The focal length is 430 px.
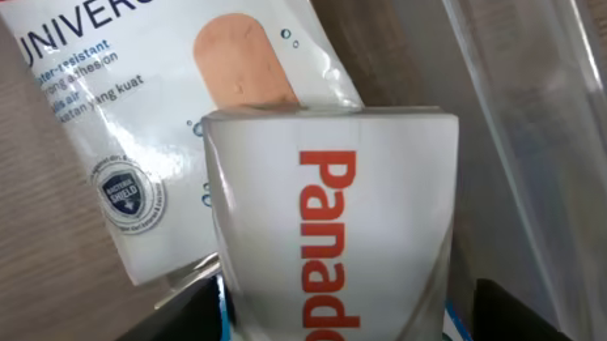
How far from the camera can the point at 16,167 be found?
17.3cm

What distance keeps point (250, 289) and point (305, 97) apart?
46mm

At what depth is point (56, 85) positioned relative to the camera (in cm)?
11.2

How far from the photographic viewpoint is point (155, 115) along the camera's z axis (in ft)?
0.355

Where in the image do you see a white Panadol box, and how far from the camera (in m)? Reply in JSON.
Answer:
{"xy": [329, 254], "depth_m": 0.081}

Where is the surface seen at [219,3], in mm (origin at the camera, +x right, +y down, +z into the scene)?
(-20, -40, 102)

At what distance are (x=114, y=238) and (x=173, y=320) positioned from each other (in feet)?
0.165

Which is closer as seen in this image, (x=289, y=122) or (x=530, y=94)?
(x=289, y=122)

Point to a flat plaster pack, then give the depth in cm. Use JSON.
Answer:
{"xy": [127, 82], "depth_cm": 10.8}

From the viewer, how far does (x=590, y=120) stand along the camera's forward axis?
0.461 ft

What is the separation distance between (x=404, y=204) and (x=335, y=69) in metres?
0.041

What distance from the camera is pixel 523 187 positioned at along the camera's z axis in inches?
5.78

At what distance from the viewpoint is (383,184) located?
3.05 inches

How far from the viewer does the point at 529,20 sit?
139mm

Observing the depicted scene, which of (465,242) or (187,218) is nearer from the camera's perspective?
(187,218)

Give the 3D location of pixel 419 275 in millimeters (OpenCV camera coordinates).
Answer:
(23, 20, 81)

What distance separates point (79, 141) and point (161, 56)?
0.031 metres

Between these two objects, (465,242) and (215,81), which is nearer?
(215,81)

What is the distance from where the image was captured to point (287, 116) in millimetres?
78
